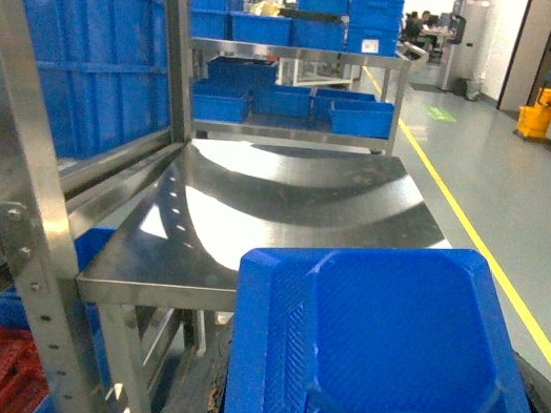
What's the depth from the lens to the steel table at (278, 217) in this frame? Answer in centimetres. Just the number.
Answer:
76.8
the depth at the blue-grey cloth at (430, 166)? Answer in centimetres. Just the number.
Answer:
Not visible.
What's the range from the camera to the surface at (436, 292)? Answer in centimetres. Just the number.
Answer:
6.8
